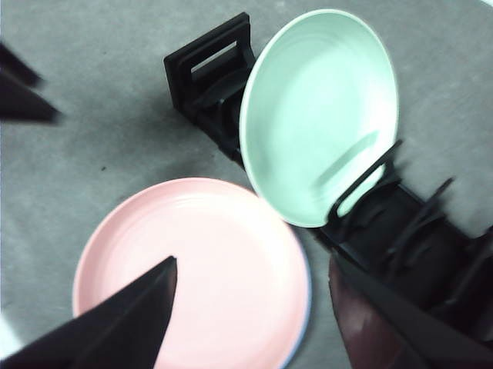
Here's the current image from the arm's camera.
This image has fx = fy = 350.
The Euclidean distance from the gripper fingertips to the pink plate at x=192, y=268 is 23.1cm.
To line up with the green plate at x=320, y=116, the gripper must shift right.
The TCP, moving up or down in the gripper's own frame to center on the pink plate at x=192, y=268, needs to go 12.9cm down.
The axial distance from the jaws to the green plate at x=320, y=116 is 24.7cm.
